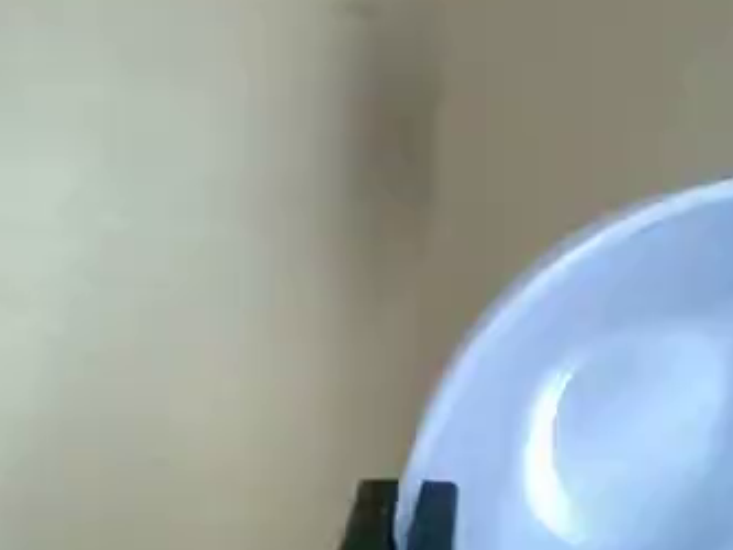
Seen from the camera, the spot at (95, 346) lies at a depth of 12 inches.
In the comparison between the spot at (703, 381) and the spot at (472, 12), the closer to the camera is the spot at (703, 381).
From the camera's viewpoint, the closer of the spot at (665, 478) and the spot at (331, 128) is the spot at (665, 478).
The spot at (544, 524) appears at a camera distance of 7 inches.
